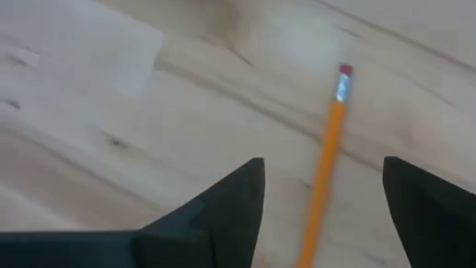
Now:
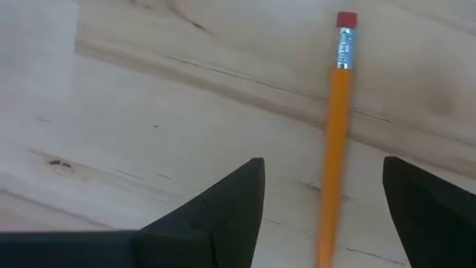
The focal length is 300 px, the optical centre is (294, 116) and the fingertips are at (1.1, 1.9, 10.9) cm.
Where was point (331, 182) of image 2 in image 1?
[321, 183]
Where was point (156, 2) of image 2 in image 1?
[219, 41]
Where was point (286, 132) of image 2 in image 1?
[293, 141]
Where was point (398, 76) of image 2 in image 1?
[377, 113]
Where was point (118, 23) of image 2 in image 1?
[190, 51]
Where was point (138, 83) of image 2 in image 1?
[194, 93]
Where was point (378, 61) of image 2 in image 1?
[365, 100]
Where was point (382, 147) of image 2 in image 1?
[361, 161]
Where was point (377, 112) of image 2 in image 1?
[360, 136]
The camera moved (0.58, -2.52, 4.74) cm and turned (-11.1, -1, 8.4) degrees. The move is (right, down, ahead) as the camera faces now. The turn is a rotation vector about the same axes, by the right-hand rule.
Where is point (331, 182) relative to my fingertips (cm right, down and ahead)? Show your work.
In image 1: (321, 183)
Lens distortion: small
Corrected for the turn = (321, 183) rotated by (11.1, 1, -8.4) degrees = (331, 119)
Parallax in y = 119 - 182 = -63 px
Pixels from centre = 119 - 116 = 3 px
Depth = (focal length * move down - pixels from centre * move ahead) / parallax = (300 * (-2.52) - 3 * 4.74) / (-63) = (-756 - 14.22) / (-63) = -770.22 / (-63) = 12.2 cm
Right of the camera = (x - centre x) * depth / focal length = (331 - 294) * 12.2 / 300 = 1.5 cm
Down from the camera = (y - centre y) * depth / focal length = (182 - 116) * 12.2 / 300 = 2.7 cm
From the fingertips = (right, down, depth) - fingertips = (1.5, 2.7, 12.2) - (1.1, 1.9, 10.9) = (0.4, 0.8, 1.3) cm
Between the fingers? maybe
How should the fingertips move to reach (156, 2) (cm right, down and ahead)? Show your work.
In image 1: (219, 41)
Lens distortion: small
Corrected for the turn = (219, 41) rotated by (11.1, 1, -8.4) degrees = (204, -11)
Parallax in x = 204 - 156 = 48 px
Pixels from centre = 204 - 294 = -90 px
Depth = (focal length * move right - pixels from centre * move ahead) / parallax = (300 * 0.58 - (-90) * 4.74) / 48 = (174 - (-426.6)) / 48 = 600.6 / 48 = 12.5 cm
Right of the camera = (x - centre x) * depth / focal length = (156 - 294) * 12.5 / 300 = -5.8 cm
Down from the camera = (y - centre y) * depth / focal length = (2 - 116) * 12.5 / 300 = -4.8 cm
From the fingertips = (right, down, depth) - fingertips = (-5.8, -4.8, 12.5) - (1.1, 1.9, 10.9) = (-6.9, -6.7, 1.6) cm
Between the fingers? no
